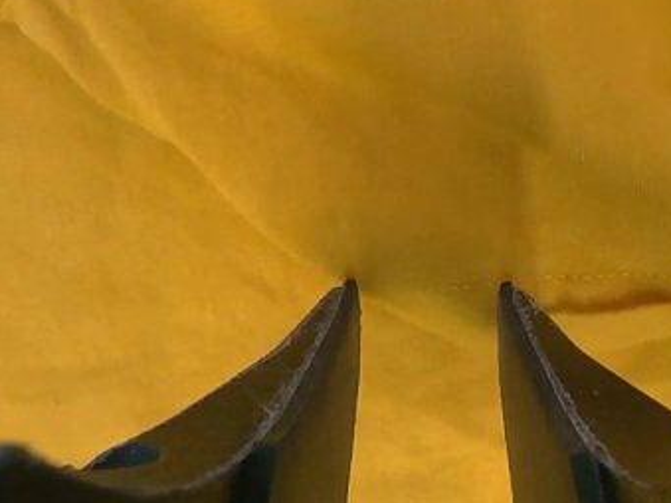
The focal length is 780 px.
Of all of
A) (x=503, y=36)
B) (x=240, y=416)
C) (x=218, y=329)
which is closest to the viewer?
(x=240, y=416)

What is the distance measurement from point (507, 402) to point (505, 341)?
11 millimetres

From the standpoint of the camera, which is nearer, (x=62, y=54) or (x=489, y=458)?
(x=62, y=54)

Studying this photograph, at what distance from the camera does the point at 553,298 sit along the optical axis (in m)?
0.162

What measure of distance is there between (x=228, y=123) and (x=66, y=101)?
3.2 cm

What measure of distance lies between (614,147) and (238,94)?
7.6cm

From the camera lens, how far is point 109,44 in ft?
0.503

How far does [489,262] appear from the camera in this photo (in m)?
0.163

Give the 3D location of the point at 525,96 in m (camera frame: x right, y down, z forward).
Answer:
(0.038, -0.031, 0.150)

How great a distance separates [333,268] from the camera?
0.549ft

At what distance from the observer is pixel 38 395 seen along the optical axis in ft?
0.592

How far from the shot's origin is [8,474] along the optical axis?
38 mm

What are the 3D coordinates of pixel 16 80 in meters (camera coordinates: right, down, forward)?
(-0.062, -0.034, 0.159)

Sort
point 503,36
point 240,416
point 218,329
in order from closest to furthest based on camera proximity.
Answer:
point 240,416, point 503,36, point 218,329

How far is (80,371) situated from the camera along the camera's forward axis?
0.585ft

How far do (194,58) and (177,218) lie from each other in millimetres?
34

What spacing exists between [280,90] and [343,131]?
0.050ft

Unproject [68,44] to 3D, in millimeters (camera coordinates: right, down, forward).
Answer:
(-51, -40, 154)

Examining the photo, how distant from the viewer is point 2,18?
0.155 meters

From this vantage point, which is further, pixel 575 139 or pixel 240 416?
pixel 575 139

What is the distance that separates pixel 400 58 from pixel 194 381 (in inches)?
3.30

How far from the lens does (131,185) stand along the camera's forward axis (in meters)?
0.165

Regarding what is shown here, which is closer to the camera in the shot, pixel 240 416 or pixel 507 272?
pixel 240 416
